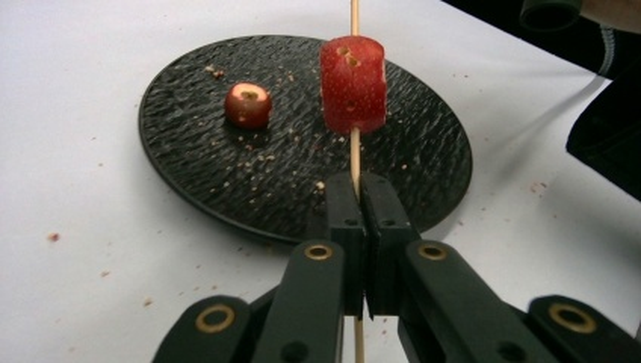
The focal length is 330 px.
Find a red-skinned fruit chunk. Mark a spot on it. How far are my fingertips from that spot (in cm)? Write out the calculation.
Where the fingertips would meet: at (348, 203), depth ~ 11.4 cm
Red-skinned fruit chunk: at (248, 100), depth ~ 20.0 cm
Ahead = object depth - fingertip depth = 20.0 - 11.4 = 8.6 cm
Right of the fingertips ~ -5.4 cm
Down from the fingertips ~ -5.7 cm
Straight-line distance = sqrt(ahead**2 + right**2 + down**2) = sqrt(8.6**2 + (-5.4)**2 + (-5.7)**2) = 11.6 cm
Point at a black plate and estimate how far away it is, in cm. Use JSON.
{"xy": [248, 174], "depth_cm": 17.9}
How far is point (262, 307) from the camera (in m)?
0.07
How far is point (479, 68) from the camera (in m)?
0.36
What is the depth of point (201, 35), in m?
0.30
